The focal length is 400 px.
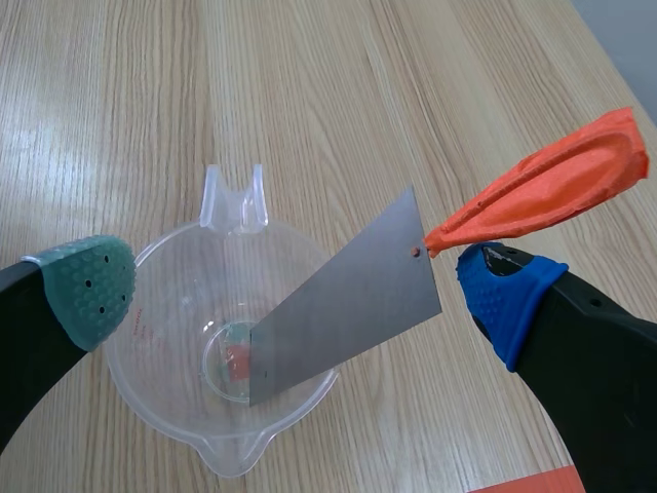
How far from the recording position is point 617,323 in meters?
0.07

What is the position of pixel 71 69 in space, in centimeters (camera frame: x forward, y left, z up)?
(31.5, 21.0, 13.9)

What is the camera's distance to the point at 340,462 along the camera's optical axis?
8.74 inches

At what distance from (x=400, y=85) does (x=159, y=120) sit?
20.4 cm

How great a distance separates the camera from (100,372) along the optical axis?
0.23 meters

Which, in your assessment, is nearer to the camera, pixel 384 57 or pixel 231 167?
pixel 231 167

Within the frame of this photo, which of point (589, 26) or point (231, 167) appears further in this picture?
point (589, 26)

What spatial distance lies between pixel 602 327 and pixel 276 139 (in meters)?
0.28

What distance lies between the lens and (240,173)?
11.60 inches

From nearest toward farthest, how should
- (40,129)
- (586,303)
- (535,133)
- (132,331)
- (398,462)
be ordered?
1. (586,303)
2. (132,331)
3. (398,462)
4. (40,129)
5. (535,133)

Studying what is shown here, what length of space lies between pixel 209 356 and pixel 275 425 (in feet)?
0.33

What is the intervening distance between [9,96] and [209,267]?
0.690 ft

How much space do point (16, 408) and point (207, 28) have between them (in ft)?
1.19

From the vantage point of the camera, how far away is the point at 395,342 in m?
0.26

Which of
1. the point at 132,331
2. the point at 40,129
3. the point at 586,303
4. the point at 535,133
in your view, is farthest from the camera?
the point at 535,133

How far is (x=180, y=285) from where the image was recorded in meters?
0.22

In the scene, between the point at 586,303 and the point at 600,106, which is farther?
the point at 600,106

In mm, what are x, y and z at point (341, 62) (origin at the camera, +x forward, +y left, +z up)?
(358, -6, 163)

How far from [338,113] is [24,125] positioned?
0.23m

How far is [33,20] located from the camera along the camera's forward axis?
1.089 ft

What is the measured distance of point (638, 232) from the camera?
12.48 inches

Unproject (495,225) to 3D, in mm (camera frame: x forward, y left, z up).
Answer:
(95, -38, 4)

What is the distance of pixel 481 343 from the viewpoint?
0.859ft
